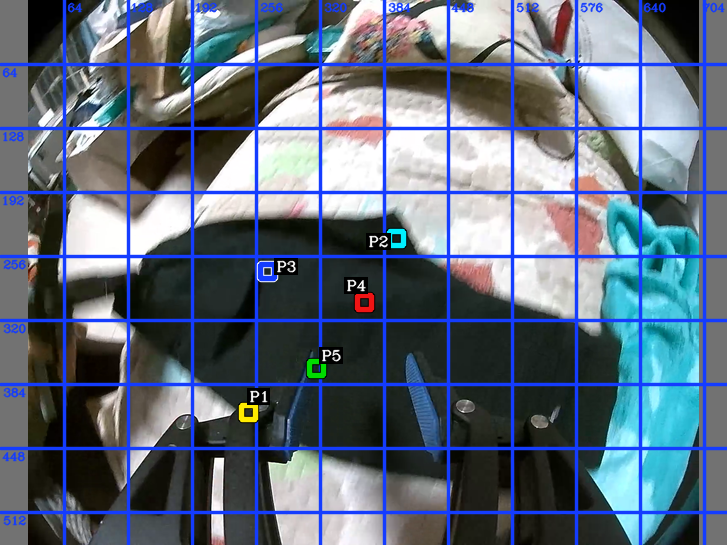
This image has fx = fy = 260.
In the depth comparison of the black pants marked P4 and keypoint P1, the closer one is keypoint P1.
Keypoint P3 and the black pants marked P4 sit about 9.4 cm from each other.
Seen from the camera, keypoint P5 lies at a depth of 19.3 cm.
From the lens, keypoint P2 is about 21.2 cm away.
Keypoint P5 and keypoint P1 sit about 12.5 cm from each other.
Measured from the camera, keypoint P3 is 22.5 cm away.
